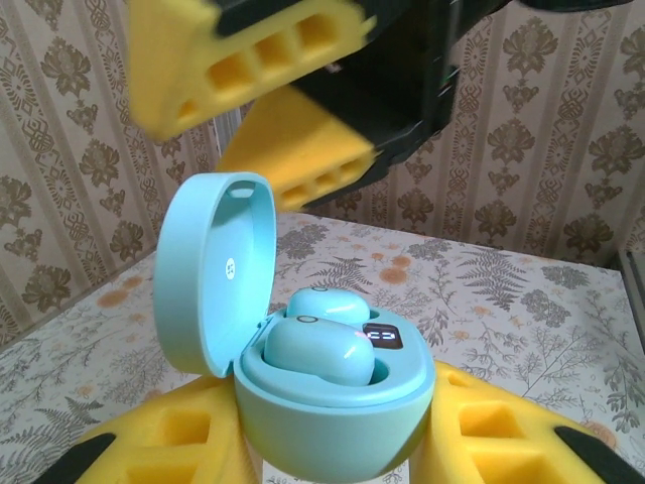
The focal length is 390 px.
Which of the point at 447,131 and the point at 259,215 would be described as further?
the point at 447,131

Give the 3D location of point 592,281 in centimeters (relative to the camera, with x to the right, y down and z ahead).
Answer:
(37.8, 5.6, 55.3)

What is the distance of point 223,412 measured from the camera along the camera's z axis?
66 mm

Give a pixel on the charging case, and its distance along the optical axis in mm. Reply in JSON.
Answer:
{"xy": [333, 424], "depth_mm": 59}

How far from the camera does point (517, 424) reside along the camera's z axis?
0.206 ft

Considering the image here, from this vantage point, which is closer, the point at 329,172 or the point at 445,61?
the point at 445,61

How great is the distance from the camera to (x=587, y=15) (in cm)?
50.2

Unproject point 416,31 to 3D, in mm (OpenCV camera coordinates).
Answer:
(27, -62, 114)

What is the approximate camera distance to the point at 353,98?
0.153m

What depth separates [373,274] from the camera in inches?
23.23

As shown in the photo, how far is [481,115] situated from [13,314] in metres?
0.732

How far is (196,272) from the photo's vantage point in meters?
0.058

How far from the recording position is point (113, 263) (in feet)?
2.130

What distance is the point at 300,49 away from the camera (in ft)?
0.307

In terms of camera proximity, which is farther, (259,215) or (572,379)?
(572,379)

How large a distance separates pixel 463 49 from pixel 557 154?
0.213 metres

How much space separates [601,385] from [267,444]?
0.467 meters

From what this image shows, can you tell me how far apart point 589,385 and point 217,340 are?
463 millimetres
